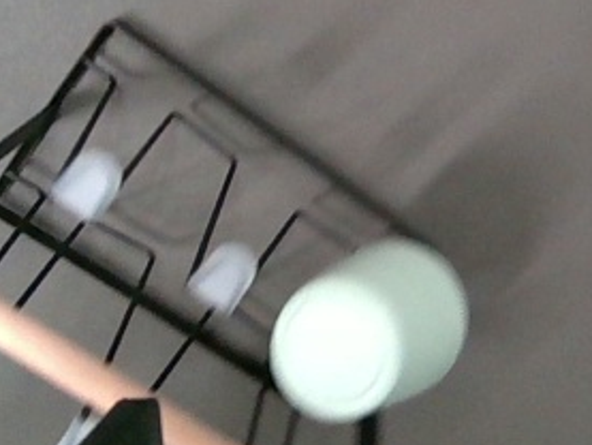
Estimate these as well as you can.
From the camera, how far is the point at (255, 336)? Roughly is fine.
51 centimeters

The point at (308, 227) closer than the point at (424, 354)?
no

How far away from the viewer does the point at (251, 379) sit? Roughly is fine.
53 centimeters

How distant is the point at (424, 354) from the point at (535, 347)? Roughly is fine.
18 centimeters

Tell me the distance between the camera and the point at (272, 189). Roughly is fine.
48 centimeters

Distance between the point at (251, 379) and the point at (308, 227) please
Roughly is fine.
11 centimeters

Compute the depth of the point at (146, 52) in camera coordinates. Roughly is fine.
46 centimeters

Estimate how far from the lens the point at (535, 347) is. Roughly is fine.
51 centimeters

